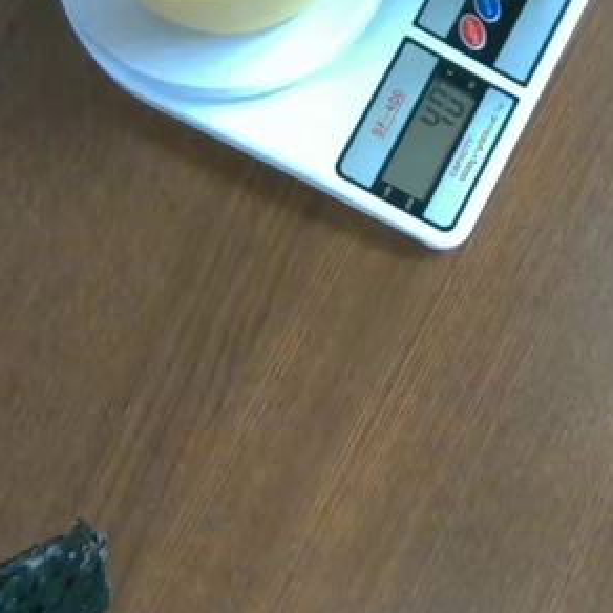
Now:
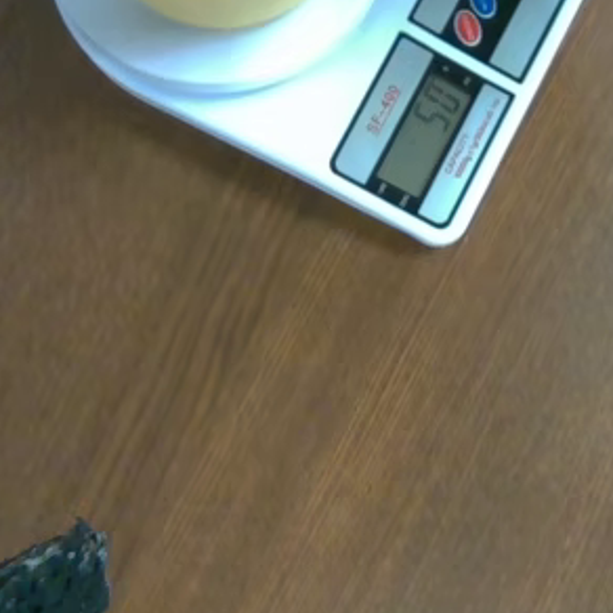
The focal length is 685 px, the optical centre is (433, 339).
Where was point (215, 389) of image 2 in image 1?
[221, 391]
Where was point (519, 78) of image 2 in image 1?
[523, 82]
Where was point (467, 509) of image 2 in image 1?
[471, 510]
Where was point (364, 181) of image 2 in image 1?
[369, 184]
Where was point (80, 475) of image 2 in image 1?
[87, 477]
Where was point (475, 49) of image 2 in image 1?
[480, 53]
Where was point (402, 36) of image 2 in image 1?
[407, 41]
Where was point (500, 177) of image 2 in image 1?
[504, 180]
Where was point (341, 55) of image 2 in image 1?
[346, 60]
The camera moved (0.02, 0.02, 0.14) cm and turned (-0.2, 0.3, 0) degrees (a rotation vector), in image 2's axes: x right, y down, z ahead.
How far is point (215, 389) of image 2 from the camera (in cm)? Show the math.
Same point in image 1: (221, 391)
Lens distortion: small
Corrected for the turn = (221, 391) rotated by (0.2, -0.3, 0) degrees = (217, 389)
Disparity in x = 217 − 215 = 2 px, too small to triangulate
Estimated depth ≈ 29.3 cm
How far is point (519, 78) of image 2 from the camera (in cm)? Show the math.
Same point in image 1: (523, 82)
Lens distortion: small
Corrected for the turn = (523, 82) rotated by (0.2, -0.3, 0) degrees = (519, 79)
Disparity in y = 79 − 78 = 1 px, too small to triangulate
Estimated depth ≈ 29.5 cm
